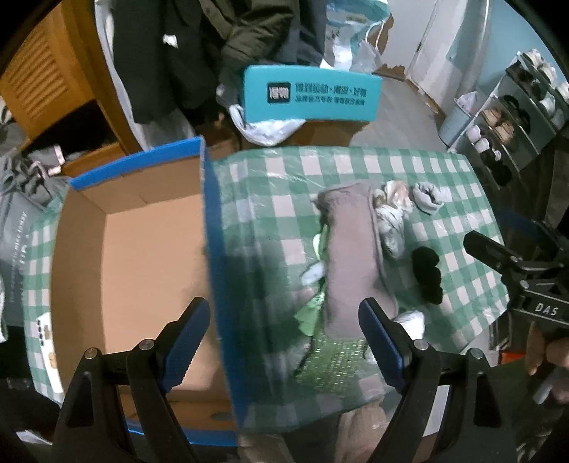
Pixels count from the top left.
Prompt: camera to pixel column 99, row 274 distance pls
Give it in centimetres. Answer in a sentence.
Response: Relative to the camera, pixel column 99, row 274 sits at a depth of 25.2 centimetres.

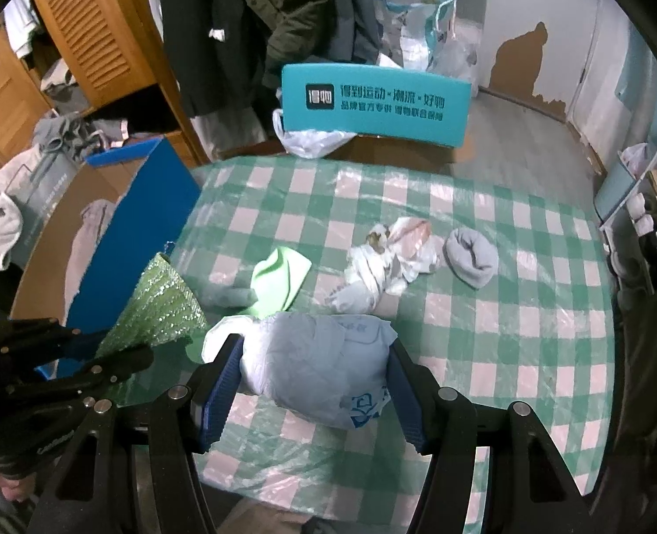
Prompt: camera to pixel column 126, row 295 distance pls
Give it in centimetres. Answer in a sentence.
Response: Relative to the camera, pixel column 126, row 295 sits at a depth of 23.8 centimetres.

